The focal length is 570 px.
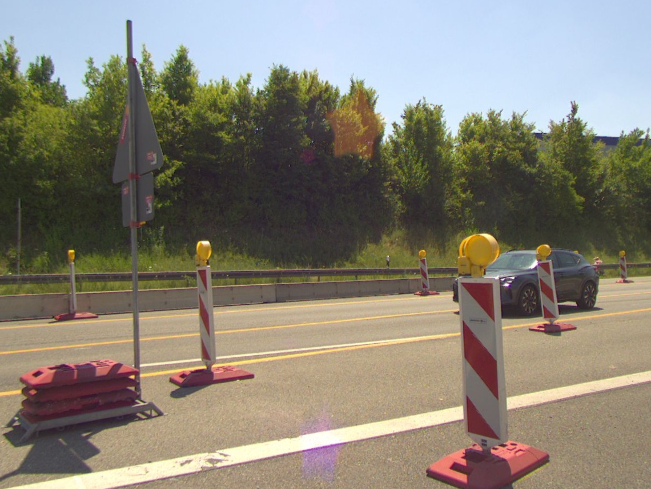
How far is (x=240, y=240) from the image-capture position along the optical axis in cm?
2831

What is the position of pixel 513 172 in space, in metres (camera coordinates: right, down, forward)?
(13.73, -5.09, 42.31)

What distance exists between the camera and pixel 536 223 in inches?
1684

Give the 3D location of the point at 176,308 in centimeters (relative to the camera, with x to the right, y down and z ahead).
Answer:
(-394, 161, 1471)

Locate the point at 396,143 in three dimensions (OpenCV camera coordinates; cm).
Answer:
(510, -710, 4172)

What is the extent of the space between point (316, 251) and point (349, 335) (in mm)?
19925

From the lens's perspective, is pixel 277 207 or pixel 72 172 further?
pixel 277 207

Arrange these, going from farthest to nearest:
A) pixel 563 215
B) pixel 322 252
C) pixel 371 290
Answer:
pixel 563 215
pixel 322 252
pixel 371 290

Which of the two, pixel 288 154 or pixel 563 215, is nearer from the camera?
pixel 288 154

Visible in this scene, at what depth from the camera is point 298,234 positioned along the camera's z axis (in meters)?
30.9

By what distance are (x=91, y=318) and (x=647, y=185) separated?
54.5 m

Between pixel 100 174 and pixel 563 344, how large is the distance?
2345 cm

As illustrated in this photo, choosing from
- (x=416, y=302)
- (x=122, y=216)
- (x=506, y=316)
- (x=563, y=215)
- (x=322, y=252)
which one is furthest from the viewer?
(x=563, y=215)

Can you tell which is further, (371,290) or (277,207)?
(277,207)

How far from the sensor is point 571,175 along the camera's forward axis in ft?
142

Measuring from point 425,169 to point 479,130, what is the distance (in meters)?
9.86

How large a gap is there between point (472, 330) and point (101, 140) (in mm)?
26346

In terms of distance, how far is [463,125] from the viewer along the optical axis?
151 feet

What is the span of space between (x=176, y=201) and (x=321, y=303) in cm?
1662

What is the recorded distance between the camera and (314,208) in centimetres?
3324

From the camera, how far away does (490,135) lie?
43598 mm

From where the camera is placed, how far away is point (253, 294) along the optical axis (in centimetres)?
1652

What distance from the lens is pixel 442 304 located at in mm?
15531
